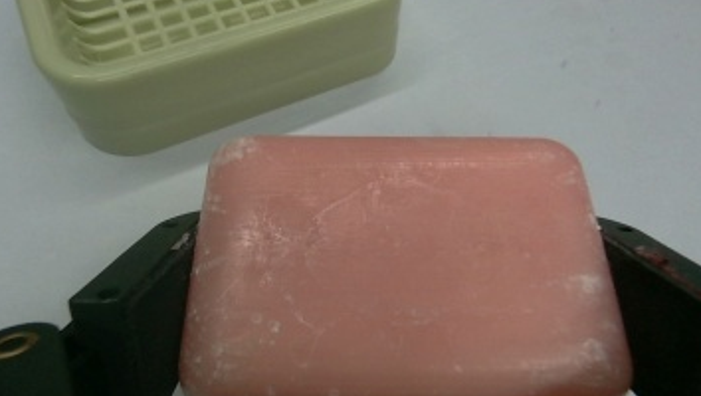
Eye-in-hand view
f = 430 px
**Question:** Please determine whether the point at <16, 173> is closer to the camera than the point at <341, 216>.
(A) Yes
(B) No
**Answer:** (B)

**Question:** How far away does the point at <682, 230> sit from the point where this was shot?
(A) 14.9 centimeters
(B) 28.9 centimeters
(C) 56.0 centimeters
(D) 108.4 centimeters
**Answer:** (A)

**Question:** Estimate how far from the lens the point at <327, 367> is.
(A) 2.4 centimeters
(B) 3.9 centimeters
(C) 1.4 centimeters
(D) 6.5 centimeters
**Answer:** (D)

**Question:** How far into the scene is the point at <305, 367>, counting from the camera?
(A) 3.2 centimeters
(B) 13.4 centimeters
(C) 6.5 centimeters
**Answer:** (C)

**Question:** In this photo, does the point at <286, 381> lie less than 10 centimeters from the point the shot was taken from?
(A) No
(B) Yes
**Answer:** (B)

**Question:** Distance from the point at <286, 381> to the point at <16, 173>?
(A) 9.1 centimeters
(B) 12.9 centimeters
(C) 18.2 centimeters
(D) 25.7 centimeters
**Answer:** (B)

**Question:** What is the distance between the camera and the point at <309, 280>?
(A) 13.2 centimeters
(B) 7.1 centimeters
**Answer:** (B)

